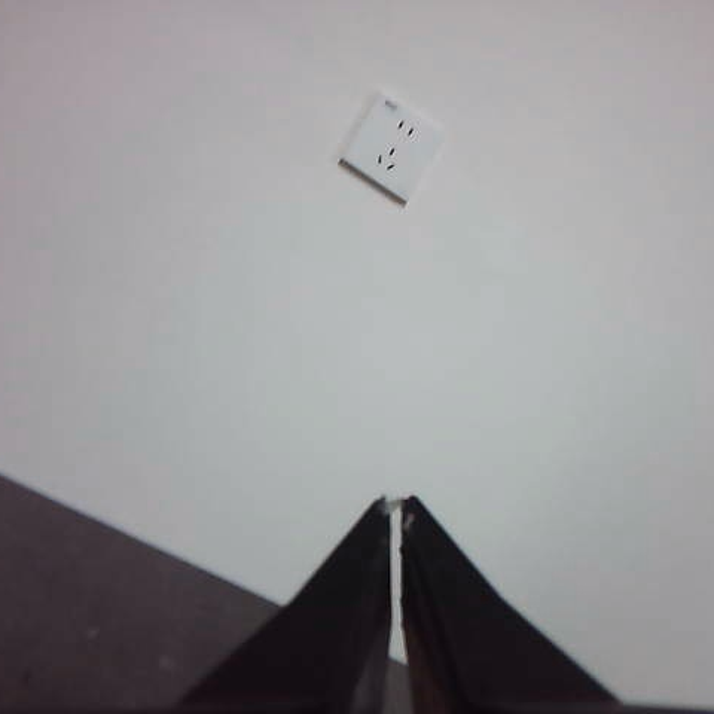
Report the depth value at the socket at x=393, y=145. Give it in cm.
72.6 centimeters.
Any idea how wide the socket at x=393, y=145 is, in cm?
9.0 centimeters.
